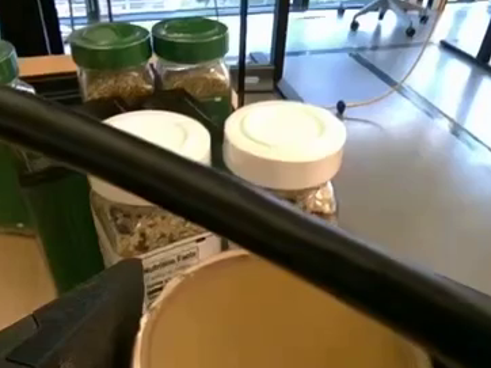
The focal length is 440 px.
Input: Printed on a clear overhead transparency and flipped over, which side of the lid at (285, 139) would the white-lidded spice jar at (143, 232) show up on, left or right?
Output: Right
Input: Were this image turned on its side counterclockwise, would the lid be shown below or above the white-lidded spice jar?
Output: Above
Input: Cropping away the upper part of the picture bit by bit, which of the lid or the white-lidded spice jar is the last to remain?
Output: The white-lidded spice jar
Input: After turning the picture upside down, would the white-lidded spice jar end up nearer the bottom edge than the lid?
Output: No
